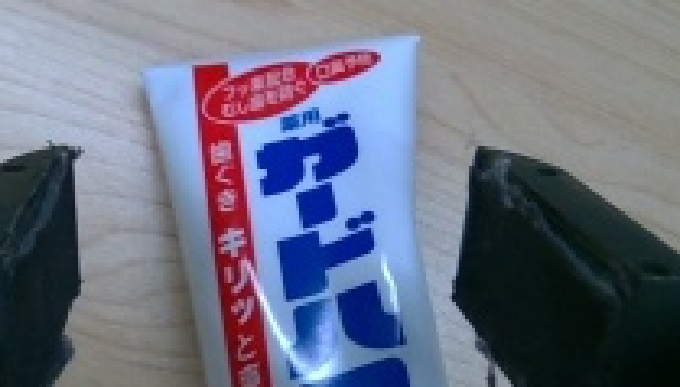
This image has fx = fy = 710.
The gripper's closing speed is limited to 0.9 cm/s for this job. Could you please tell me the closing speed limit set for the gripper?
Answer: 0.9 cm/s
how far is it the toothpaste tube at column 317, row 323 to point column 50, row 99
Use millimetres.
Answer: 81
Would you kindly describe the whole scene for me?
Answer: A white squeeze tube with large blue Japanese characters, a red stripe and red ovals near its flat end lies on a pale wood-grain surface. Two dark gripper fingers, with worn-looking edges, come in from the left and right sides. The lower part of the tube runs out of the frame.
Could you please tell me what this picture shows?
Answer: A white tube with blue and red Japanese lettering lies between two dark gripper fingers on a light wood-grain surface.
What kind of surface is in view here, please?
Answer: A light wood-grain surface.
